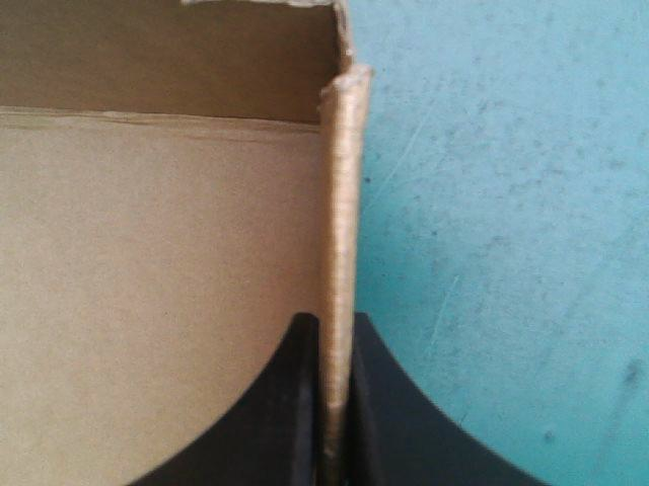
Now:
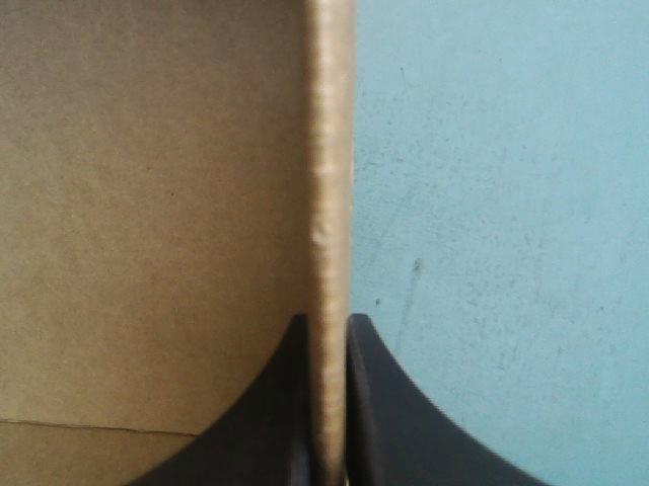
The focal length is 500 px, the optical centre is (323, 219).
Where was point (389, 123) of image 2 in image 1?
[613, 68]
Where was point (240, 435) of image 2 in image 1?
on the gripper
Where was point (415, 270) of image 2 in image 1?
[632, 383]
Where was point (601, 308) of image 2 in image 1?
out of view
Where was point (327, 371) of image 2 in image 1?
moved
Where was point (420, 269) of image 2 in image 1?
[642, 382]
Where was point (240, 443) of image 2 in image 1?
on the gripper
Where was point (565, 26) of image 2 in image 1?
out of view
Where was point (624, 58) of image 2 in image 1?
out of view
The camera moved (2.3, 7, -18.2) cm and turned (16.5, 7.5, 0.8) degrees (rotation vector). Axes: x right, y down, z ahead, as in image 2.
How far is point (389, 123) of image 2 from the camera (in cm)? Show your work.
In image 1: (613, 68)
Lens distortion: small
With the camera's turn undone = (613, 68) rotated by (-16.5, -7.5, -0.8) degrees = (520, 218)
Disparity in x = 520 - 389 = 131 px
Pixels from centre = 520 - 323 = 197 px
Depth = (focal length * move right - pixels from centre * move ahead) / disparity = (500 * 2.3 - 197 * (-18.2)) / 131 = (1150 - (-3585.4)) / 131 = 4735.4 / 131 = 36.1 cm
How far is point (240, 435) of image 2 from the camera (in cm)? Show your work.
In image 1: it moves with the camera, so can't triangulate
Depth ≈ 7.1 cm
